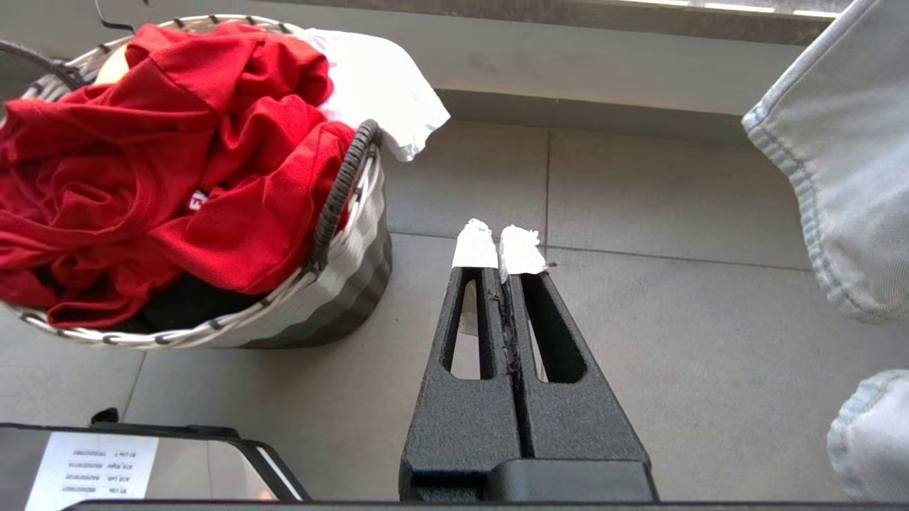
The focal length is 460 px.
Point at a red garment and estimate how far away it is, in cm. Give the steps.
Pixel: (207, 125)
Endpoints: (176, 30), (176, 277)
Size in the image = 277 - 30 = 247 px
Actual size ≈ 20.9 cm
Distance = focal length × actual size / size in the image = 460 × 20.9 / 247 = 38.9 cm
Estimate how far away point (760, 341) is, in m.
0.675
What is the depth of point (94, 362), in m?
0.726
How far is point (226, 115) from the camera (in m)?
0.373
